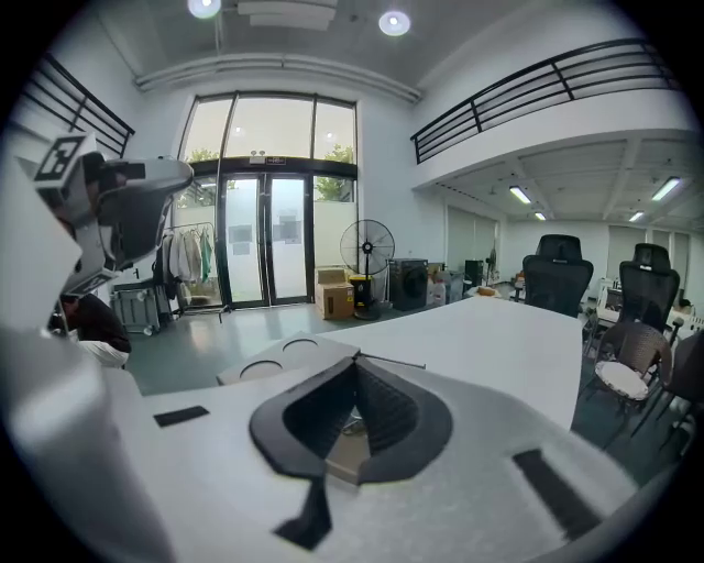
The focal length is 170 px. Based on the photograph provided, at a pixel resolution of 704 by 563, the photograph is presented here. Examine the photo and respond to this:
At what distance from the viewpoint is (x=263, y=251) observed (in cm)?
259.1

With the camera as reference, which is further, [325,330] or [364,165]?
[364,165]

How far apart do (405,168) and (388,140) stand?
2.310 ft

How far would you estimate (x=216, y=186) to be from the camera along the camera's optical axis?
2.10 meters

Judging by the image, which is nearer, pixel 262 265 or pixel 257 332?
pixel 257 332

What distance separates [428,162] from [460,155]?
73.4cm

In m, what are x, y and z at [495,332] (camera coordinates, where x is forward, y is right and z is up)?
(0.439, 0.473, -0.193)

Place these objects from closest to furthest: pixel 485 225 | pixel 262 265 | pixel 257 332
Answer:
pixel 257 332
pixel 262 265
pixel 485 225

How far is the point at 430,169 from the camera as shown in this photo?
2.62m

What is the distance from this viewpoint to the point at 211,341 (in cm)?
152.0

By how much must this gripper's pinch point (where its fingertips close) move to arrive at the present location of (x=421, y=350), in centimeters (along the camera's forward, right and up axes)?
(28.9, 18.3, -14.5)

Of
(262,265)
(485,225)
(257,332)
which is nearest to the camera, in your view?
(257,332)

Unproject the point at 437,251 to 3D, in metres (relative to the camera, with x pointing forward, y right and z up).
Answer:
(3.622, 1.934, 0.578)

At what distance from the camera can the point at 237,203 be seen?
2308mm

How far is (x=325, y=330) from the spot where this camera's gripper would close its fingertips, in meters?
2.06

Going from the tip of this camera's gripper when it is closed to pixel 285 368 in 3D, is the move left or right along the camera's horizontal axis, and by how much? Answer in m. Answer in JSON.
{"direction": "left", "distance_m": 0.120}

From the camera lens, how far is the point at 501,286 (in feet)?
14.18

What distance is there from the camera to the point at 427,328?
51.2cm

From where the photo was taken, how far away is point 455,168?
2.13m

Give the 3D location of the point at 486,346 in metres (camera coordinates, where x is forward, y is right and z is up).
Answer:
(0.374, 0.375, -0.204)

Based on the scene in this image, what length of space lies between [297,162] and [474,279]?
492.5 cm

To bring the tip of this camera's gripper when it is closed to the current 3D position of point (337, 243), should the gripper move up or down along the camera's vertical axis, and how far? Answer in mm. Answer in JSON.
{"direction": "up", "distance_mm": 669}

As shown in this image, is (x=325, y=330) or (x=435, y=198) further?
(x=435, y=198)

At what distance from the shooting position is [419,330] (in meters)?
0.51

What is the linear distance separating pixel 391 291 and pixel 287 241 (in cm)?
200.7

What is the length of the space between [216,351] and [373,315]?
2054mm

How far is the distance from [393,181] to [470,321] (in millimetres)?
3199
